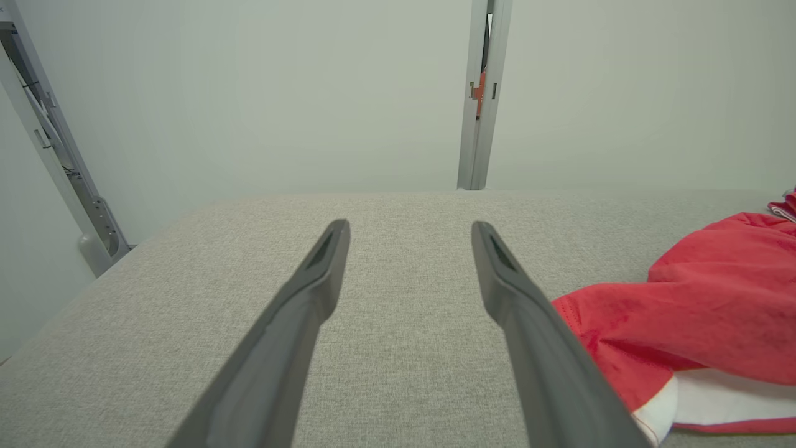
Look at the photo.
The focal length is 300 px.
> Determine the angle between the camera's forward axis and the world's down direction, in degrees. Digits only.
58
